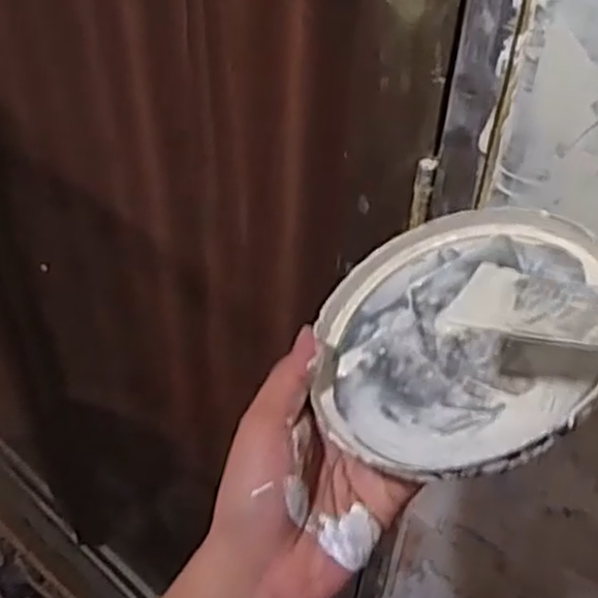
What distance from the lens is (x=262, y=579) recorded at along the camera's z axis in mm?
343

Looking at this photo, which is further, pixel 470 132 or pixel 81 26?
pixel 81 26

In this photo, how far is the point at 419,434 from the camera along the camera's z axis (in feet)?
1.150

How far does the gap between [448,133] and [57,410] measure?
3.864 feet

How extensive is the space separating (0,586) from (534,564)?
1758 millimetres

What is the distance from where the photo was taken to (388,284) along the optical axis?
42.3cm

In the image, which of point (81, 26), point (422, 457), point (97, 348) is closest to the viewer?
point (422, 457)

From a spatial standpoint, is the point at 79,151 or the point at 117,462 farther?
the point at 117,462

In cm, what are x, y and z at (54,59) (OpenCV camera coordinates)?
(-32.6, -31.9, 110.2)

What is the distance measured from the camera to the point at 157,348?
146.7cm

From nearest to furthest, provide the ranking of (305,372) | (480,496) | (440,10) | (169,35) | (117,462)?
(305,372) < (440,10) < (480,496) < (169,35) < (117,462)

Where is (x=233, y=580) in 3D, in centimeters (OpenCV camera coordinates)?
(-2.9, 12.5, 34.8)

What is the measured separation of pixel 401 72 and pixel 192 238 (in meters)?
0.787

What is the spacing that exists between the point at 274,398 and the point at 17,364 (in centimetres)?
110.3

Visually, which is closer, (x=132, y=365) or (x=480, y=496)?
(x=480, y=496)

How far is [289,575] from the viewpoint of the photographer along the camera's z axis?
34.3 centimetres

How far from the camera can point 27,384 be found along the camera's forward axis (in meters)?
1.418

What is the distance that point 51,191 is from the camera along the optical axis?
3.884 feet

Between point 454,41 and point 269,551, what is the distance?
292 millimetres

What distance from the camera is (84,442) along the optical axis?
1.553 m

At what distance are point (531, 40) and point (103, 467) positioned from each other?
4.547 ft

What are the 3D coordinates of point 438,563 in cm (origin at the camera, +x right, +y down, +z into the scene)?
(13.0, 24.6, 72.1)

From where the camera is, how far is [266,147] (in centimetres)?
93.8
